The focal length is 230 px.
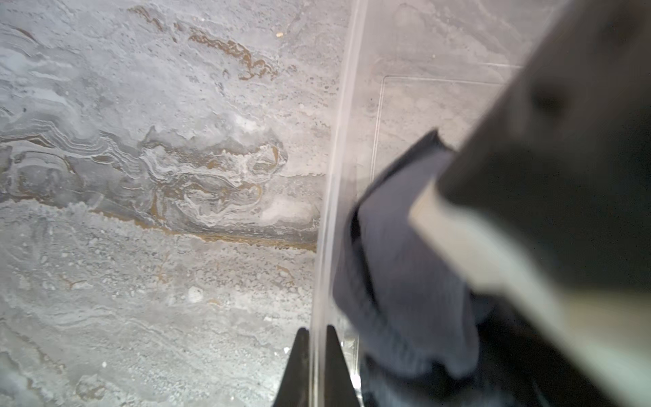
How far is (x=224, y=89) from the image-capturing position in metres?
0.16

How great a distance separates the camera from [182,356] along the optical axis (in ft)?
0.49

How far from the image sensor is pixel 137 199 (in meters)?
0.16

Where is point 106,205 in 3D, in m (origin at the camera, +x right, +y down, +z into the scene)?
(-0.151, -0.002, 0.160)

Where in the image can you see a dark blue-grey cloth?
(405, 267)

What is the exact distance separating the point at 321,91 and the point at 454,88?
0.294 ft

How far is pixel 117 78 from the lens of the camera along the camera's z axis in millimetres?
166

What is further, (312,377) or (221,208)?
(221,208)

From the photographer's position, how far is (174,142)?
0.16 m

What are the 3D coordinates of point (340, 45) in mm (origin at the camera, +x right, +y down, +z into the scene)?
(15, -106, 159)

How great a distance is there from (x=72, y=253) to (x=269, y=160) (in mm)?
152

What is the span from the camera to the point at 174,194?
0.16m

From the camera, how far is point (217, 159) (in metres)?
0.16

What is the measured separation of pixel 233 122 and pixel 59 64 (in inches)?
5.52

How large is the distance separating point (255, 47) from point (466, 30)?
0.480 feet

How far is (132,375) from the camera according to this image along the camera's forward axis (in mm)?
152
